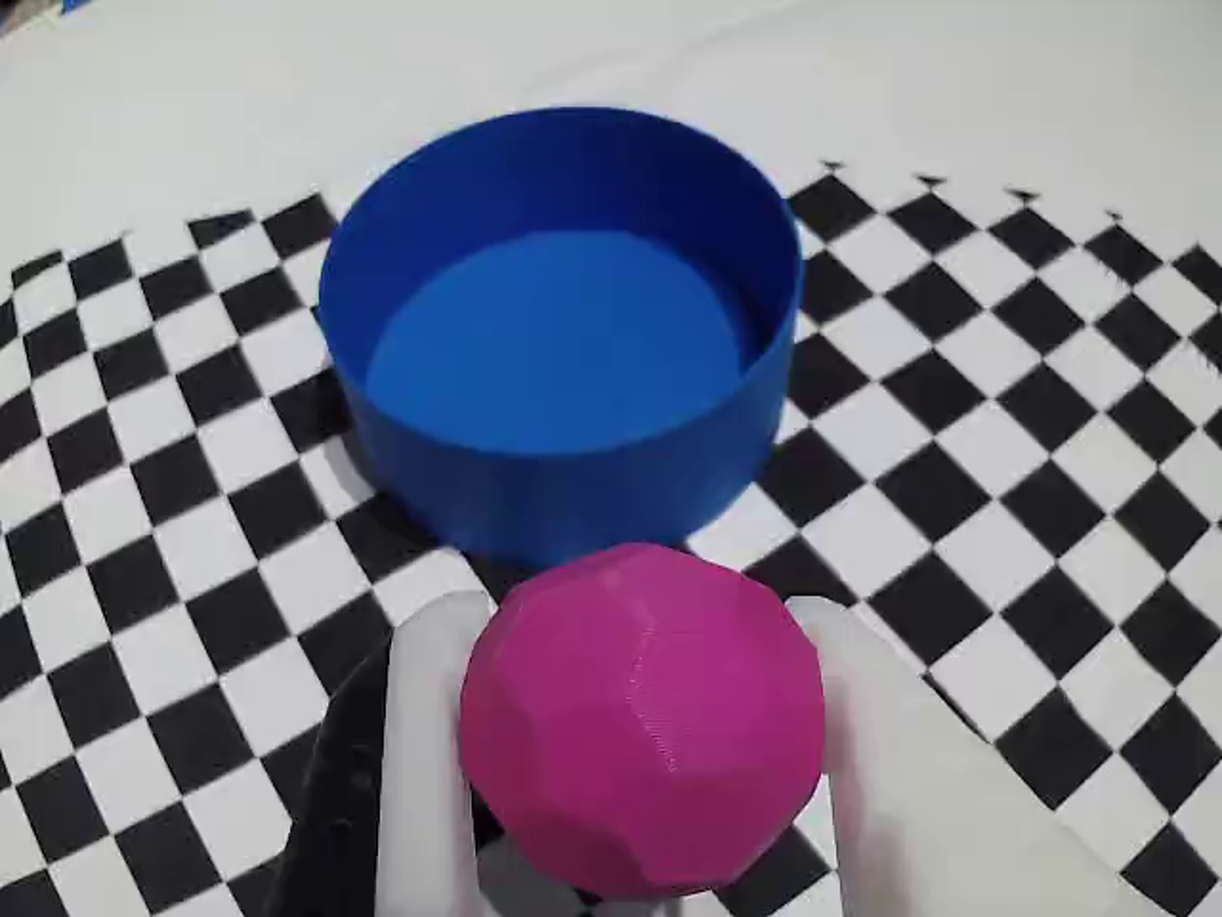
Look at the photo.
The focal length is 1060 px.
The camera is 19 cm above the work surface.
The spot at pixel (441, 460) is 3 cm above the work surface.
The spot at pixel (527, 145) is 3 cm above the work surface.
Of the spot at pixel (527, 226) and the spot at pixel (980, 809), the spot at pixel (527, 226) is lower.
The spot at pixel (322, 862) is 11 cm above the work surface.
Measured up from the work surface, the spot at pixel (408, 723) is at 10 cm.
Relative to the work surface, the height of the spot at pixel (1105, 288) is 0 cm.
